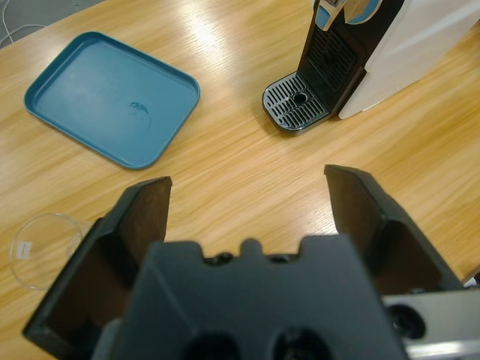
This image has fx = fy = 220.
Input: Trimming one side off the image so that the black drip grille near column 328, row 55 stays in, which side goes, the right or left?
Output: left
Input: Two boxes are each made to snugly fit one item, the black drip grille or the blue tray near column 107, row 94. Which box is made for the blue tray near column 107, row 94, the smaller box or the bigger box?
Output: the bigger box
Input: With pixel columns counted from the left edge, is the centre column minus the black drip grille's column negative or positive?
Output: negative
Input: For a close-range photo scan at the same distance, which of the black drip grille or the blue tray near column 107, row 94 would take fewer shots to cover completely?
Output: the black drip grille
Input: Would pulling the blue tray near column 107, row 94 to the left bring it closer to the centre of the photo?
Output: no
